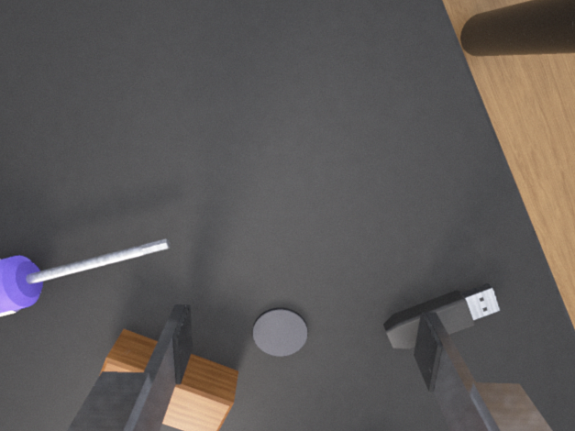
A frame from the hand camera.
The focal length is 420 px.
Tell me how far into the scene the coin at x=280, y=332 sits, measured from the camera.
187 millimetres

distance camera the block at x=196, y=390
174 millimetres

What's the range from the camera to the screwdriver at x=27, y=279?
165 millimetres

